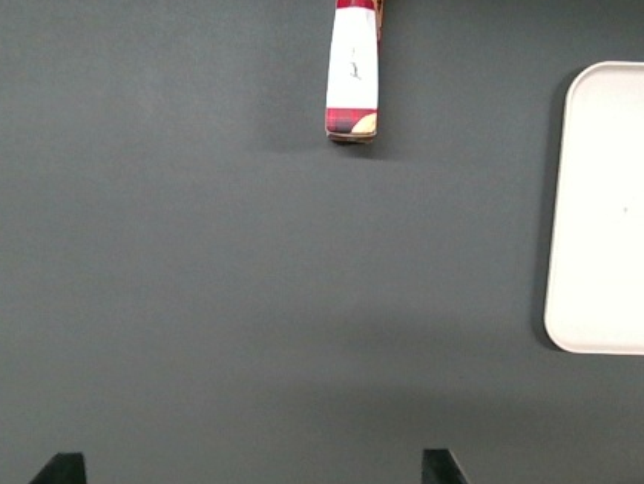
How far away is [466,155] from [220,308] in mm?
270

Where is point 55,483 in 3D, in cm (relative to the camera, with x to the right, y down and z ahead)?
(-6.0, 5.5, 12.5)

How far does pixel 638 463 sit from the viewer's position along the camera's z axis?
22.65 inches

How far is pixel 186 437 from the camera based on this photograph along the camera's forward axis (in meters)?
0.56

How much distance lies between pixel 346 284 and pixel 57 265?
0.28m

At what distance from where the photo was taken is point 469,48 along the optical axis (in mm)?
526

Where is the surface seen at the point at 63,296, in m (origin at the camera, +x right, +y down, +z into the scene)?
(-0.251, 0.052, 0.541)

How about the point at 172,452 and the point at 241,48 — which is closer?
the point at 241,48

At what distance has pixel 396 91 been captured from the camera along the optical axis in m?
0.53

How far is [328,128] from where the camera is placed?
45.5cm

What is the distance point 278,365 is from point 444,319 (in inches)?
6.53

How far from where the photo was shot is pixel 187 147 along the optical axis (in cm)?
52.9

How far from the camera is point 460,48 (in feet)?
1.72

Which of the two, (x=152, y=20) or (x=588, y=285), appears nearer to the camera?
(x=152, y=20)

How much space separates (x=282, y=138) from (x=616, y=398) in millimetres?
408

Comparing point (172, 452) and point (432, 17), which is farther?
point (172, 452)

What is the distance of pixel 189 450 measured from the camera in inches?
22.17

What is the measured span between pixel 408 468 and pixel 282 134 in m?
0.35

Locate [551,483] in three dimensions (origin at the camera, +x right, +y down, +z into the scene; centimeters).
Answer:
(22.9, 24.2, 57.6)

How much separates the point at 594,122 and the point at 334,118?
24.9 centimetres

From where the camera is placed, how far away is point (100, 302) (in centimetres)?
54.3
